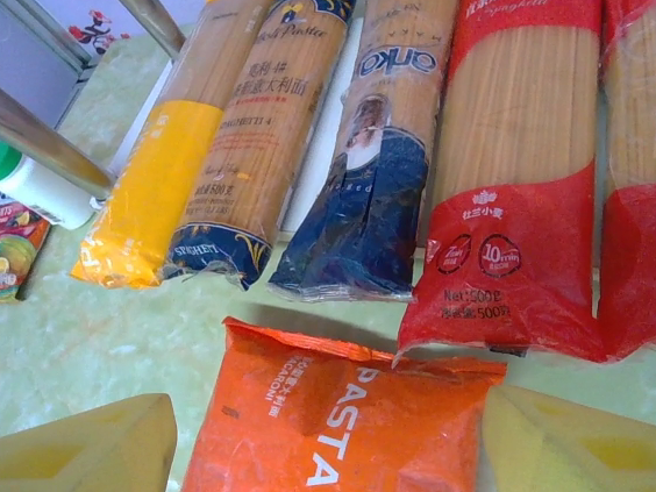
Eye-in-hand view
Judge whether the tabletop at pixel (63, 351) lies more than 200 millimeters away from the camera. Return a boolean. true
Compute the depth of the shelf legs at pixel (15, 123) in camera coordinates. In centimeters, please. 31.0 centimeters
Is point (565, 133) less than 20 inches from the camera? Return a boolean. true
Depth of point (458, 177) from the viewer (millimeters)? 223 millimeters
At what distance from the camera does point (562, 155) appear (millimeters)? 210 millimeters
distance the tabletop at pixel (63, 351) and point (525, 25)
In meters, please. 0.451 meters
